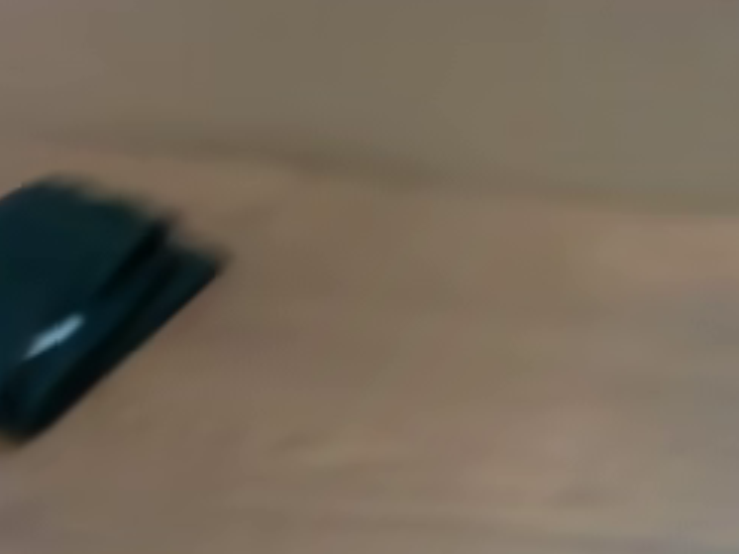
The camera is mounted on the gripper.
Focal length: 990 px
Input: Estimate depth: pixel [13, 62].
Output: 96.9 cm
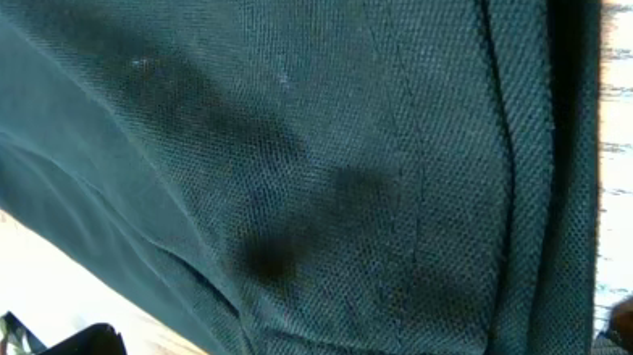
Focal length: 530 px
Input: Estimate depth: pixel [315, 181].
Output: 10.3 cm
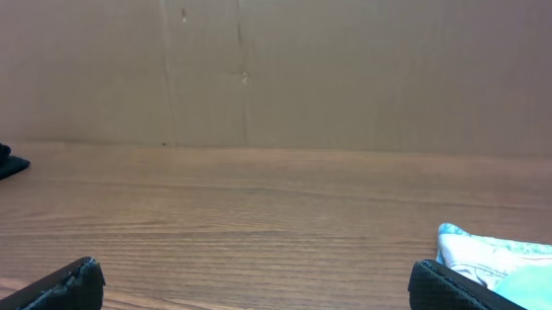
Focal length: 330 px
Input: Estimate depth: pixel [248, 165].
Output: 58.4 cm
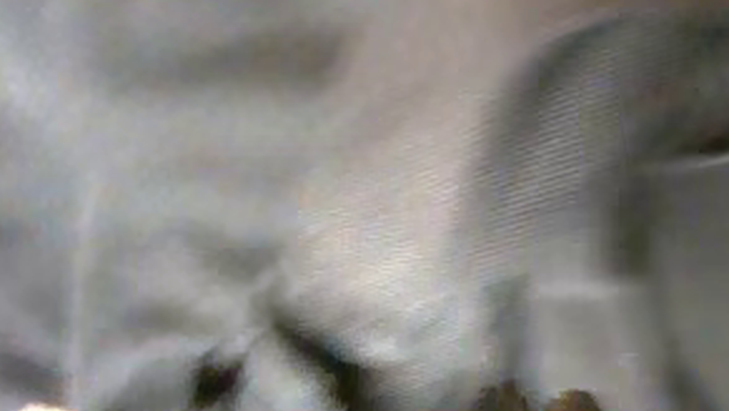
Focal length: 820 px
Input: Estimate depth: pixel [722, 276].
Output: 15.0 cm
